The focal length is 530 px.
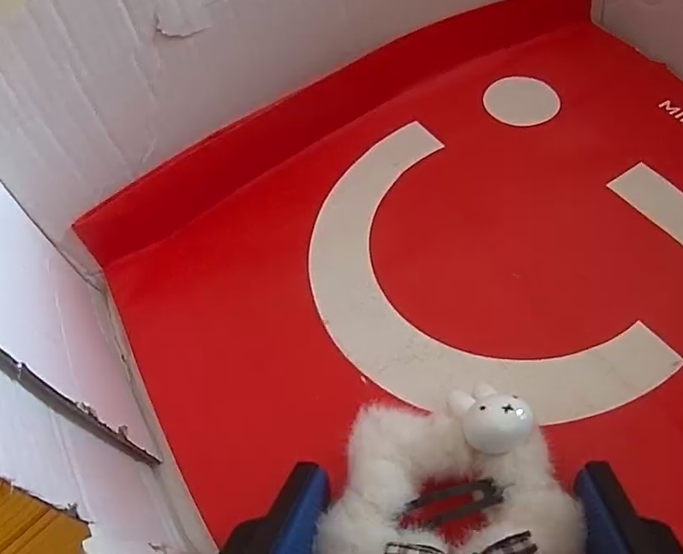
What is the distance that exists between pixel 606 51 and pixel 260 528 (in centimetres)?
24.3

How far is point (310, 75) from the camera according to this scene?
192mm

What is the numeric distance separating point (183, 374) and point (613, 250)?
14.2 centimetres

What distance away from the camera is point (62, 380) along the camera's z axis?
11.8 centimetres

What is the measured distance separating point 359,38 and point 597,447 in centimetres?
16.6

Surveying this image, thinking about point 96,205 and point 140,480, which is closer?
point 140,480

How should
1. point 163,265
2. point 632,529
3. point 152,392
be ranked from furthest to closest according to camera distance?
1. point 163,265
2. point 152,392
3. point 632,529

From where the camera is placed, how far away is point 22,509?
80 mm

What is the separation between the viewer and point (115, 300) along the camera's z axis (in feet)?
0.61

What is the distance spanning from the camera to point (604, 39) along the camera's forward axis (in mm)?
218

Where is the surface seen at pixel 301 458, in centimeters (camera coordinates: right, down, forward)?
(-1.2, 4.8, 13.5)

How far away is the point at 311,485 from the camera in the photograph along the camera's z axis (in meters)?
0.10

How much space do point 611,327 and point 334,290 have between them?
0.278 feet

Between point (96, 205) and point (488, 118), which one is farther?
point (488, 118)

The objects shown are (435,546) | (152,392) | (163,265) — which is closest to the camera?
(435,546)

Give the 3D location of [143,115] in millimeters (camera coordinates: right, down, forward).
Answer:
(-70, -56, 168)

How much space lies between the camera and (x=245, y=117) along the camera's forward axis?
7.41 inches

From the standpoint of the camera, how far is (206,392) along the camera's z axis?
15.5 centimetres

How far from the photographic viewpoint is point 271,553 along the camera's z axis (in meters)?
0.08

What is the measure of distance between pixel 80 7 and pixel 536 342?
172 mm

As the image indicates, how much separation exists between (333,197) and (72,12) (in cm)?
11.4

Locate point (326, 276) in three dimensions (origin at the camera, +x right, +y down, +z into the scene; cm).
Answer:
(-0.5, 0.0, 17.0)

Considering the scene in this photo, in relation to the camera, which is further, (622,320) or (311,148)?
(311,148)
